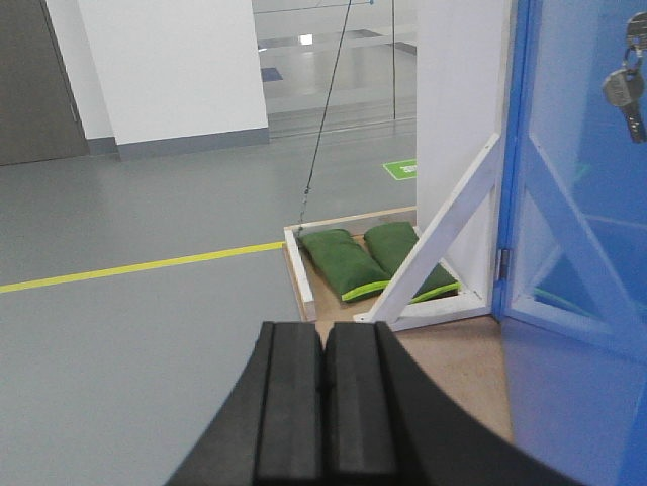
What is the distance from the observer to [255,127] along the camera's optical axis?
338.4 cm

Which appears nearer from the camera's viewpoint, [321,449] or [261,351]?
[321,449]

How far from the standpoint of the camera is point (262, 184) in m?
2.726

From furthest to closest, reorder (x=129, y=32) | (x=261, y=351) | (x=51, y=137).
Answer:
(x=51, y=137) → (x=129, y=32) → (x=261, y=351)

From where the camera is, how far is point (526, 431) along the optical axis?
1006 mm

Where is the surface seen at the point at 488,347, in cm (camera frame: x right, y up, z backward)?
(46.5, -33.4, -140.0)

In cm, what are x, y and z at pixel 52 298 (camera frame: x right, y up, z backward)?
(-101.0, -26.3, -188.6)

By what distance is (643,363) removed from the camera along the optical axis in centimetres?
48.1

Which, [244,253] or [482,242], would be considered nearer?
[482,242]

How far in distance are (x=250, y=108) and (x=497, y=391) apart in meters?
2.571

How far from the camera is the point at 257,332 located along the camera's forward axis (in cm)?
158.4

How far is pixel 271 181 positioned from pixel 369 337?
2.679 metres

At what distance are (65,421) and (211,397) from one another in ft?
1.257

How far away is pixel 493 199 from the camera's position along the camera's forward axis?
1366mm

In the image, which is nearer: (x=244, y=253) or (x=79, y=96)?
(x=244, y=253)

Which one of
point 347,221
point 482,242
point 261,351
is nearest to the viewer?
point 261,351

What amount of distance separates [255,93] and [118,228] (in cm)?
137.9

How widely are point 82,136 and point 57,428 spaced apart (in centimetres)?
265.4

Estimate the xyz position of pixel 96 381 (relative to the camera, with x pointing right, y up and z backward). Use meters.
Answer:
(-0.651, -0.443, -1.455)

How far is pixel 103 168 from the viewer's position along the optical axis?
324.3 centimetres

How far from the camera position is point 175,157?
130.62 inches

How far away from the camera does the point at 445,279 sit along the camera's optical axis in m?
1.623

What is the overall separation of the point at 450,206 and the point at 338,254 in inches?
21.61
